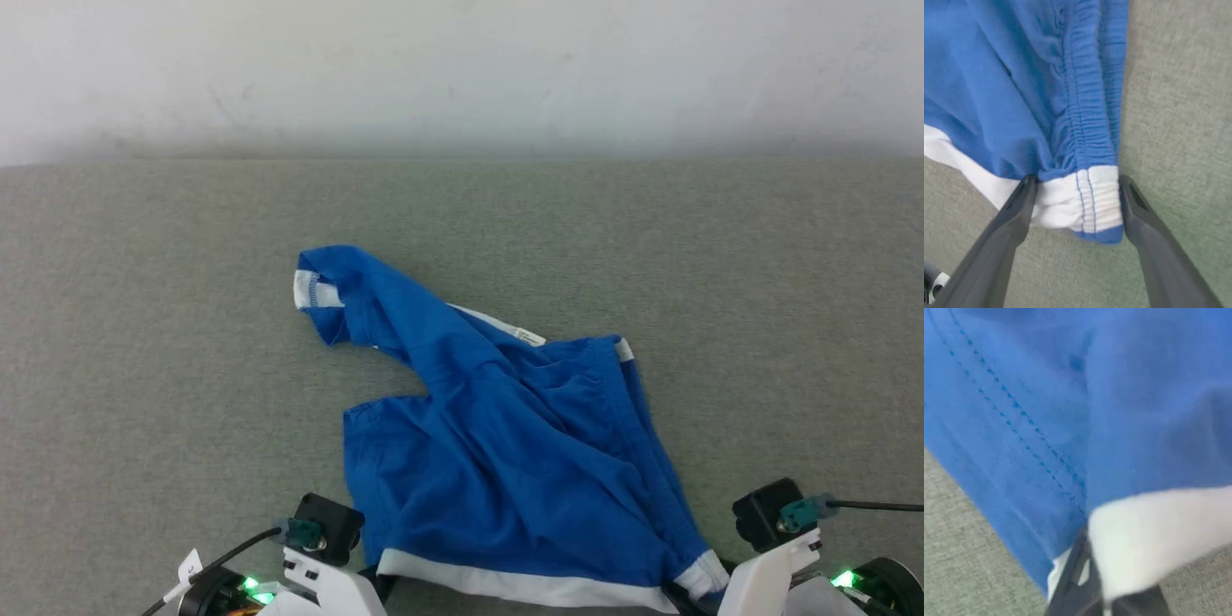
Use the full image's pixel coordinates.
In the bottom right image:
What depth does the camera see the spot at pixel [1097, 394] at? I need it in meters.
0.103 m
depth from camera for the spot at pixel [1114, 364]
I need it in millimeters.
104 mm
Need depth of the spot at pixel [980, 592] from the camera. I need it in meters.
0.106 m
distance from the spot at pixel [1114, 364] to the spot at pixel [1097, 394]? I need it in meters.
0.010 m
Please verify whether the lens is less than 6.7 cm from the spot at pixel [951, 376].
no
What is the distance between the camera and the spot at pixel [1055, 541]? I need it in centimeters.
10.4 cm
